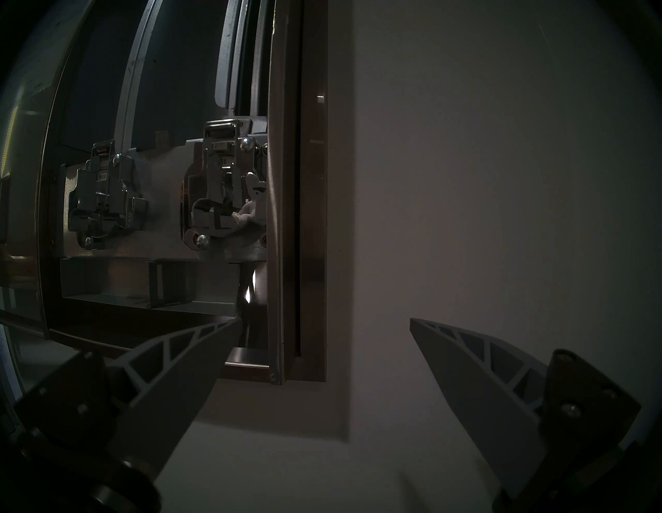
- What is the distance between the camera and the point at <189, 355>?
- 7.4 cm from the camera.
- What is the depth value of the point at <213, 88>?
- Depth: 21.4 cm.
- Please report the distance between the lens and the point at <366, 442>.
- That's 23.9 cm.
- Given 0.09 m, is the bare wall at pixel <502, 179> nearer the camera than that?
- No
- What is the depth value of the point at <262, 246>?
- Somewhere near 19.5 cm.
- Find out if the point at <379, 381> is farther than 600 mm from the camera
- No
